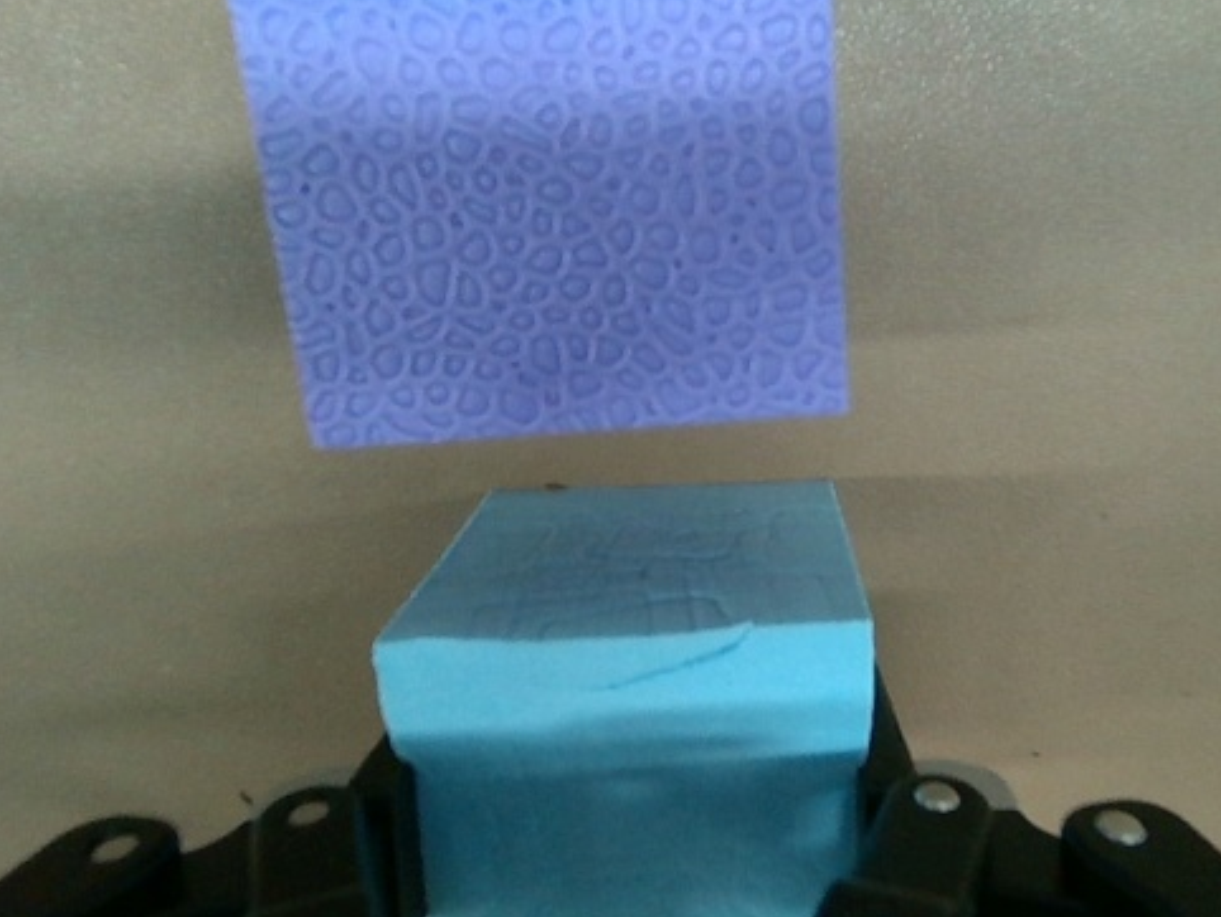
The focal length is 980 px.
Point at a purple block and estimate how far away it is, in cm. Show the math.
Location: (538, 67)
Edges: (260, 157), (833, 116)
Size in the image = sqrt((833 - 260)^2 + (157 - 116)^2) = 574 px
Physical size: about 5.7 cm
Depth = focal length * physical size / size in the image = 980 * 5.7 / 574 = 9.7 cm
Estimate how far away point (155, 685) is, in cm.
18.3
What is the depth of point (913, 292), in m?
0.162
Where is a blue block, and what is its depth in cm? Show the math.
Location: (626, 675)
Edges: (389, 730), (868, 726)
Size in the image = sqrt((868 - 389)^2 + (730 - 726)^2) = 479 px
Physical size: about 5.9 cm
Depth = focal length * physical size / size in the image = 980 * 5.9 / 479 = 12.1 cm
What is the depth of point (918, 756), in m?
0.130
